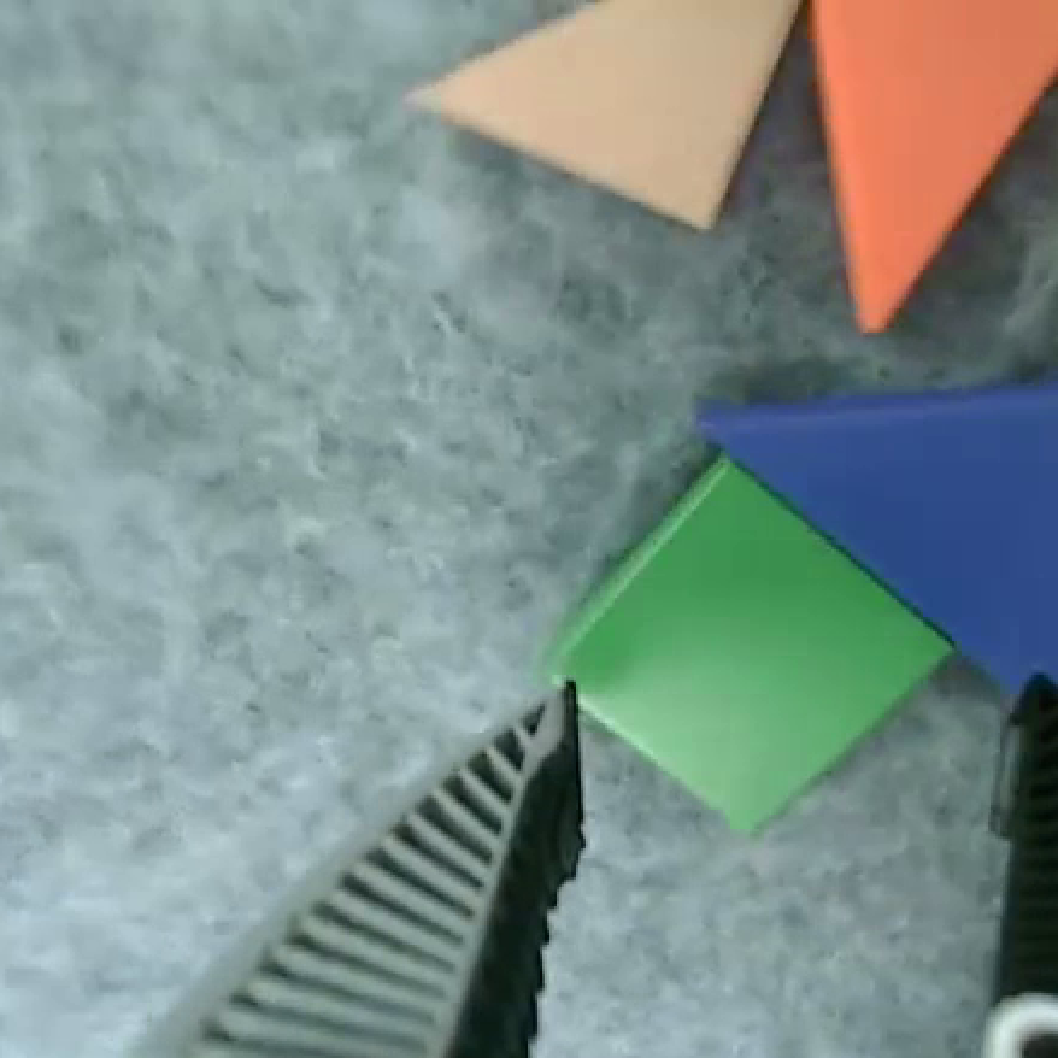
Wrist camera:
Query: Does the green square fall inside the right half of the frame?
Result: yes
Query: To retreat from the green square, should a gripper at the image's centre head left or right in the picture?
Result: left
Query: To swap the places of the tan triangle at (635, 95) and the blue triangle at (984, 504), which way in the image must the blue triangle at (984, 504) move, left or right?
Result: left
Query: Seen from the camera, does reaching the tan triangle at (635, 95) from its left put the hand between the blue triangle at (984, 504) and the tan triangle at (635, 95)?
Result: no
